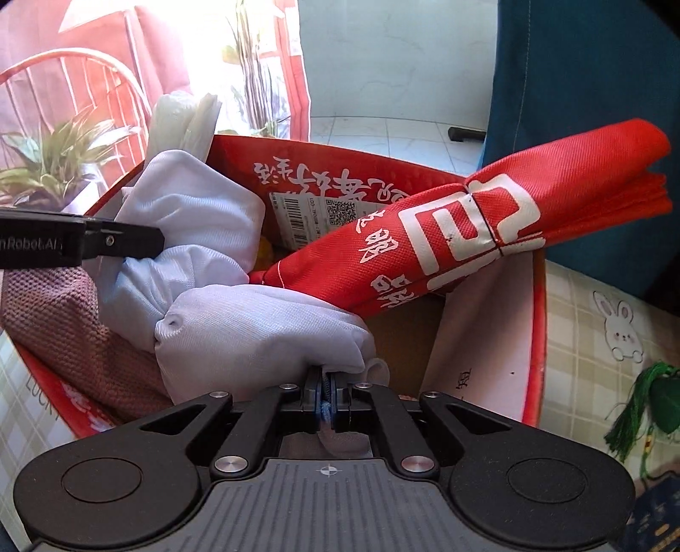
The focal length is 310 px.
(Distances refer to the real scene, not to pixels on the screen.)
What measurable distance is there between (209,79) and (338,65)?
1352 mm

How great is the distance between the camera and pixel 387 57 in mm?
1380

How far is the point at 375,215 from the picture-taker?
0.577 feet

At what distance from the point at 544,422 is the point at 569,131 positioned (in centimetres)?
27.1

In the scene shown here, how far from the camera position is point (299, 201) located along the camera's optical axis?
0.26 m

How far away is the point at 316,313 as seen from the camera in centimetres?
12.5

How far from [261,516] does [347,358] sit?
84 mm

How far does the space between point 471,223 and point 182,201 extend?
0.534ft

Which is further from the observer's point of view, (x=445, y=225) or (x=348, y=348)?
(x=445, y=225)

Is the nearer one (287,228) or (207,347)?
(207,347)

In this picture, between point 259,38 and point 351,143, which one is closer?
point 259,38

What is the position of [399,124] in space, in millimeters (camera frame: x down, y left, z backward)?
(-1014, -431, -1616)

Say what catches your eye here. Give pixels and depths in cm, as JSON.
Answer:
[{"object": "red bag", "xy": [467, 229], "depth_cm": 14.3}]

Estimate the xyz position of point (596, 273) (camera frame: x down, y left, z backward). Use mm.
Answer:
(-32, -344, -291)

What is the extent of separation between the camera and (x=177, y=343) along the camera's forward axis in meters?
0.12

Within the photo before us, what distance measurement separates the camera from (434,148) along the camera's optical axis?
1.43 meters

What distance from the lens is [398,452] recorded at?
6.0 cm

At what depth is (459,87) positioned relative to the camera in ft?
4.63
